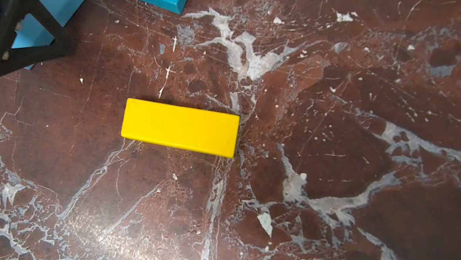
Next: overall length of the long yellow bar at (180, 127). (Unit: meters) A rough figure will do.
0.09m
Tell me how far into the scene the long yellow bar at (180, 127) sits, measured from the camera. (Unit: meters) A rough figure will do.
0.20m
